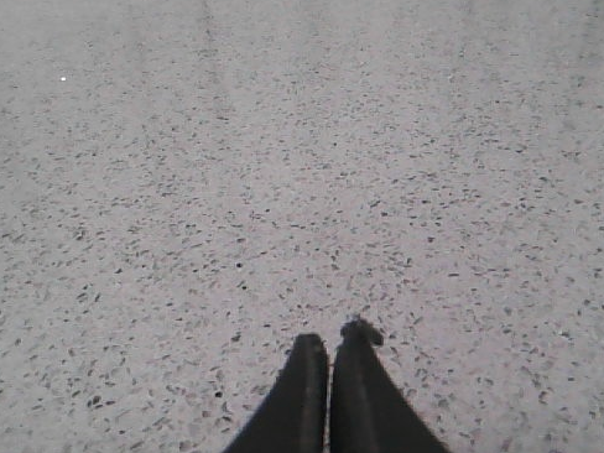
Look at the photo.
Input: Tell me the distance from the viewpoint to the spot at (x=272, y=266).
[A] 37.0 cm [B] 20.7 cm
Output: B
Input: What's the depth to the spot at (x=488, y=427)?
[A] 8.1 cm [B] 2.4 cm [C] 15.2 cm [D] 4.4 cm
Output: C
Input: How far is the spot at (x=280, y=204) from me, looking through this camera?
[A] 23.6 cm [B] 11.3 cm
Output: A
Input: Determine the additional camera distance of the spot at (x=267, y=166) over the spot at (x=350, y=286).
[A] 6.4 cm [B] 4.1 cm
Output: A
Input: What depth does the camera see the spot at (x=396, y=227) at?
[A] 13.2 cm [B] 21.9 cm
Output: B
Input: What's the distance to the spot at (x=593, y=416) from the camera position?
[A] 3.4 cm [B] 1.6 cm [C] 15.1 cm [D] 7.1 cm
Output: C
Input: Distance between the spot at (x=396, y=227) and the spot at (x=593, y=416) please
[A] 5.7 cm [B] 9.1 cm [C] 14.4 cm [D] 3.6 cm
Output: B
